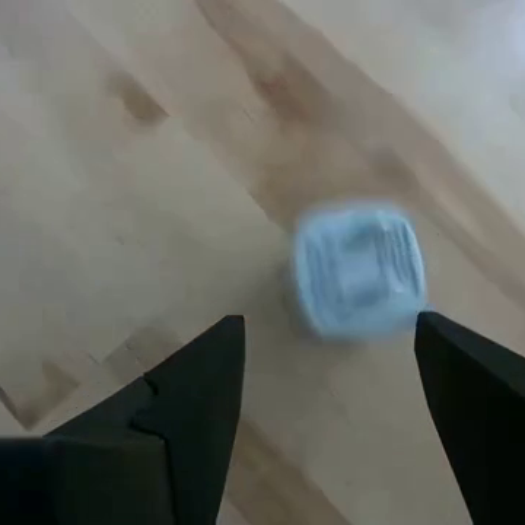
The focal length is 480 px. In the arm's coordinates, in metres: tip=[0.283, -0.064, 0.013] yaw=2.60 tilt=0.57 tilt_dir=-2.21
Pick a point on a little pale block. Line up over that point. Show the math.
Little pale block: pixel (359, 273)
Going straight down, the gripper lands at: (324, 346)
Error right in the picture ~ 0.006 m
Error up in the picture ~ 0.017 m
Picture right, in the arm's axes = (cos(yaw), sin(yaw)) = (cos(2.60), sin(2.60)) = (-0.857, 0.516)
Picture up, in the arm's axes = (-sin(yaw), cos(yaw)) = (-0.516, -0.857)
Move = error right * picture right + error up * picture up = 0.006 * (-0.857, 0.516) + 0.017 * (-0.516, -0.857) = (-0.014, -0.011) m
New position = tip + move = (0.283, -0.064) + (-0.014, -0.011) = (0.269, -0.075) m
Length of the move = sqrt((-0.014)**2 + (-0.011)**2) = 0.018 m
Lined up already (within 0.02 m)? 0.018 < 0.02, so yes
